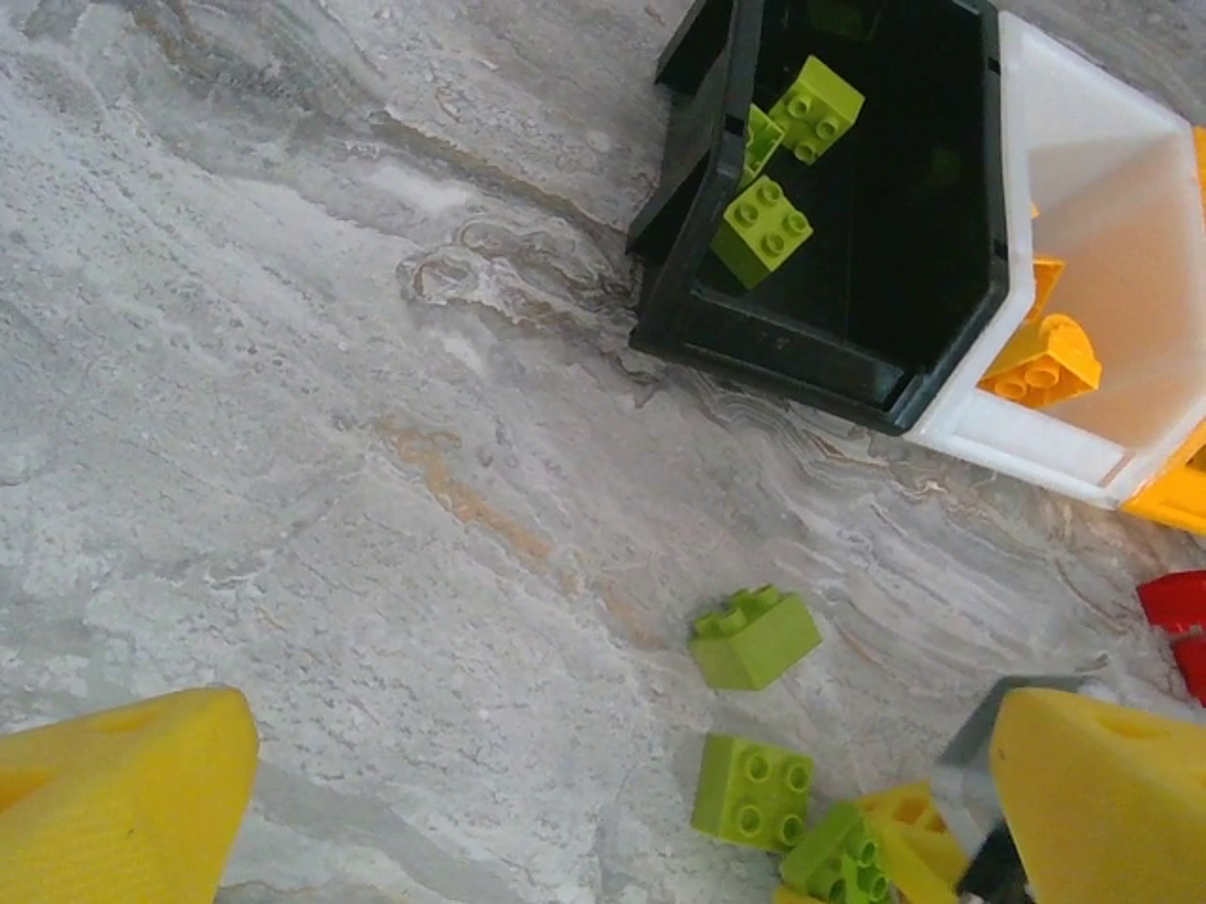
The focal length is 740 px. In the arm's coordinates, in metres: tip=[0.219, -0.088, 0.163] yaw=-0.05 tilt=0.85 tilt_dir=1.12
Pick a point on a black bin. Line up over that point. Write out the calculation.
Black bin: pixel (679, 321)
Where the gripper would land: (425, 710)
Offset right in the picture ≈ 0.068 m
Offset up in the picture ≈ 0.126 m
Picture right, in the arm's axes = (cos(yaw), sin(yaw)) = (cos(-0.05), sin(-0.05)) = (0.999, -0.050)
Picture up, in the arm's axes = (-sin(yaw), cos(yaw)) = (0.050, 0.999)
Move = offset right × picture right + offset up × picture up = 0.068 × (0.999, -0.050) + 0.126 × (0.050, 0.999) = (0.074, 0.122) m
Goal = tip + move = (0.219, -0.088) + (0.074, 0.122) = (0.293, 0.034) m
Length of the move = √(0.074² + 0.122²) = 0.143 m
Lined up already (within 0.02 m)? 0.143 ≥ 0.02, so no
